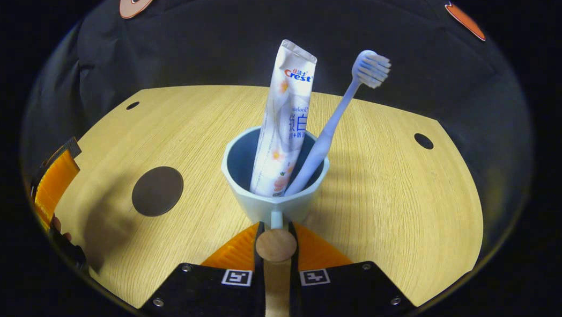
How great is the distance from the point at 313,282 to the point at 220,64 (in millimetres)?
533

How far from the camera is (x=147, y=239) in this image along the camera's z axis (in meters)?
0.14

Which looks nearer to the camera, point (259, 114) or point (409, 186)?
point (409, 186)

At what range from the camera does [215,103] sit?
353 mm

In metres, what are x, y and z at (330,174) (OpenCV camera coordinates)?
(0.064, 0.023, 0.220)

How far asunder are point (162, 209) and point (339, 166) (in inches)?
9.34

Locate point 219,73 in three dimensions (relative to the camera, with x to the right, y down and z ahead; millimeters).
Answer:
(-173, -280, 433)

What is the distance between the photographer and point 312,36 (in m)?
0.30

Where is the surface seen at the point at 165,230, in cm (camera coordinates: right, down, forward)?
(-12.9, 9.2, 15.3)

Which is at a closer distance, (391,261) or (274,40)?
(391,261)

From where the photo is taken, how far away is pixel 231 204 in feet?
0.61

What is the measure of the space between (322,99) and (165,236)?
40.3cm

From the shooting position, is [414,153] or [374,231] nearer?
[374,231]

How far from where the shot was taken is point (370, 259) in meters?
0.14

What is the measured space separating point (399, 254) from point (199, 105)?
0.46m

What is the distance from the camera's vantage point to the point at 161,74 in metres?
0.44

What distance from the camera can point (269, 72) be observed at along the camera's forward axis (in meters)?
0.40

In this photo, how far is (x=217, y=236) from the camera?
6.16 inches

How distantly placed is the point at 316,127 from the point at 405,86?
0.958 feet

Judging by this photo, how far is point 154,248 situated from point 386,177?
312 mm

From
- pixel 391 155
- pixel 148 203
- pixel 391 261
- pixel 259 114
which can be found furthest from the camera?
pixel 259 114

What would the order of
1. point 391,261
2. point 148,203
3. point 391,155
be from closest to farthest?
point 391,261, point 148,203, point 391,155

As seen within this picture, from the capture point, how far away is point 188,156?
0.24m
